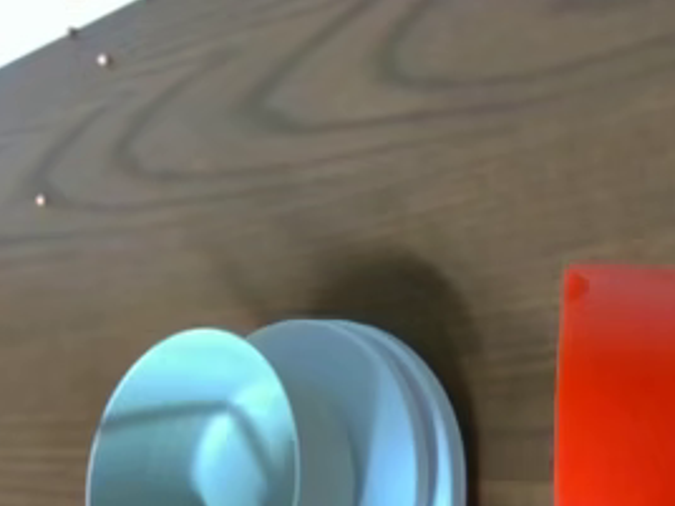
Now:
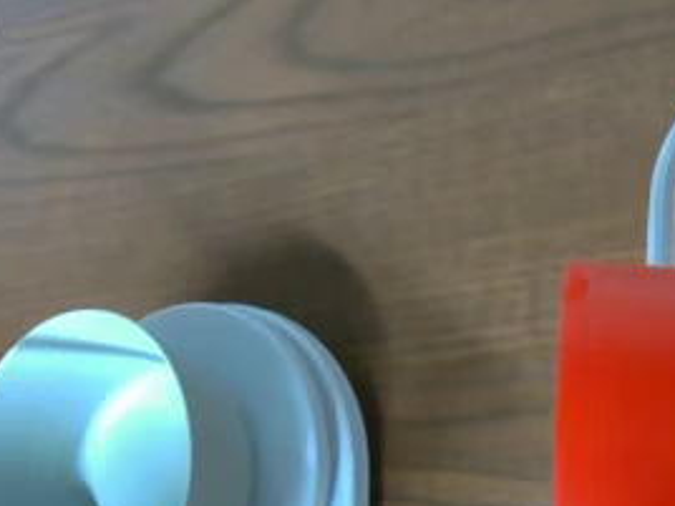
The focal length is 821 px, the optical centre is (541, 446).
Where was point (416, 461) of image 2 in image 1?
[513, 472]
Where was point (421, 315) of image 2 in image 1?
[516, 328]
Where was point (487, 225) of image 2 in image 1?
[580, 237]
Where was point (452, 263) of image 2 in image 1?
[546, 275]
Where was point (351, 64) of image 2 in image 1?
[445, 83]
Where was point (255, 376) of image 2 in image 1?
[357, 389]
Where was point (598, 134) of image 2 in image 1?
out of view
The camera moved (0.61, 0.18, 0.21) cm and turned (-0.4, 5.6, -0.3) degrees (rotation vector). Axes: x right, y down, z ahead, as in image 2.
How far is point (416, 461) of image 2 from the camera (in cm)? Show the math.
In image 1: (513, 472)
Lens distortion: small
Corrected for the turn = (513, 472) rotated by (0.4, -5.6, 0.3) degrees = (432, 466)
Parallax in x = 432 - 416 = 16 px
Pixels from centre = 432 - 541 = -109 px
Depth = (focal length × move right - pixels from centre × move ahead) / parallax = (821 × 0.61 - (-109) × 0.21) / 16 = (500.81 - (-22.89)) / 16 = 523.7 / 16 = 32.7 cm
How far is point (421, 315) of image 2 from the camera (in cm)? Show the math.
In image 1: (516, 328)
Lens distortion: small
Corrected for the turn = (516, 328) rotated by (0.4, -5.6, 0.3) degrees = (436, 321)
Parallax in x = 436 - 421 = 15 px
Pixels from centre = 436 - 541 = -105 px
Depth = (focal length × move right - pixels from centre × move ahead) / parallax = (821 × 0.61 - (-105) × 0.21) / 15 = (500.81 - (-22.05)) / 15 = 522.86 / 15 = 34.9 cm
